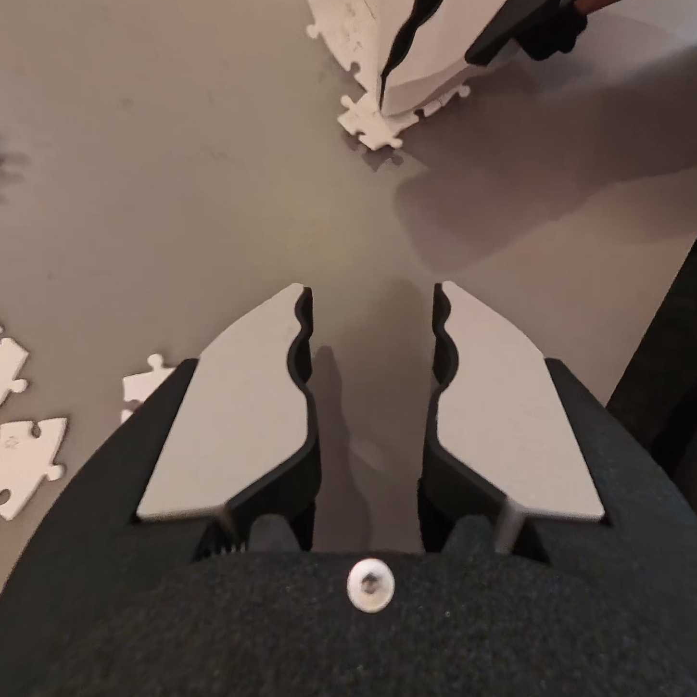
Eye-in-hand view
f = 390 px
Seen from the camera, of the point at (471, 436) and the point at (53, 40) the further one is the point at (53, 40).
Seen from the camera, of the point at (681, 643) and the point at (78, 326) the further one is the point at (78, 326).
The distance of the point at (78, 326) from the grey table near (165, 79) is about 5.2 inches.
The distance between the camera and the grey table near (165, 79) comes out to 7.7 inches.
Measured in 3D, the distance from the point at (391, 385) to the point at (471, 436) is 4.1 inches.
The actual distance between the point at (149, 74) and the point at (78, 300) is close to 4.8 inches.
